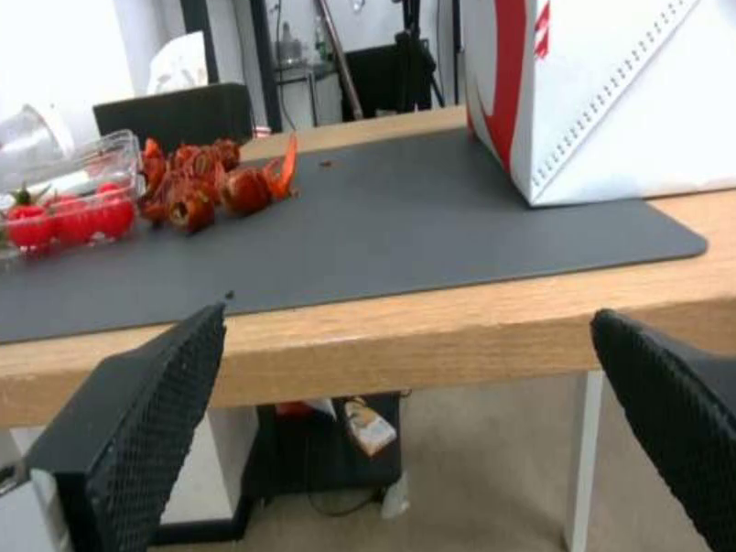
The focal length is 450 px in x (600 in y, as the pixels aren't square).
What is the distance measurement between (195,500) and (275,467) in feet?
0.687

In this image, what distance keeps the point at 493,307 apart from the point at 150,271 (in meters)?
0.221

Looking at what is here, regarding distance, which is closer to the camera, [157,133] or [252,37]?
[157,133]

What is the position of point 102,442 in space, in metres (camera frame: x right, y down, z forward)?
(-0.043, 0.020, 0.071)

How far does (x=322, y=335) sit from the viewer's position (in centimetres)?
19.6

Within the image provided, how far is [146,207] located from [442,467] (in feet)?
3.419

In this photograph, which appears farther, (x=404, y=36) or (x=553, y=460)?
(x=404, y=36)

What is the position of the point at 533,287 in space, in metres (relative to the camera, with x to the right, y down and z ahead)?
(0.076, 0.004, 0.204)

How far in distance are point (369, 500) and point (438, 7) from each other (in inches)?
78.87

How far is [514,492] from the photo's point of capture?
1.130 metres

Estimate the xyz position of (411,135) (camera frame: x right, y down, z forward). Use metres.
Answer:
(0.059, -0.141, 0.602)

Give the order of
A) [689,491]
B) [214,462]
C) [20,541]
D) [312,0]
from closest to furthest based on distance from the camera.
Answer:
[20,541], [689,491], [214,462], [312,0]

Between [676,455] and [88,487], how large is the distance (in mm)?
107

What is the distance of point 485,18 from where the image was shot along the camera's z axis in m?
0.342

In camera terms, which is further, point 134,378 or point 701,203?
point 701,203

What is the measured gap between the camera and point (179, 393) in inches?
3.65

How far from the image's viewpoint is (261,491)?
3.789 feet

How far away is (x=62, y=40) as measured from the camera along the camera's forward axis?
0.777 metres

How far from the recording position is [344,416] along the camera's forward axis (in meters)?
1.248

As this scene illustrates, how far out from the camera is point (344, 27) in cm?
274.4

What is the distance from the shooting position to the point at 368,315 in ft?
0.672

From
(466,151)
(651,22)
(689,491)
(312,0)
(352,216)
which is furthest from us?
(312,0)
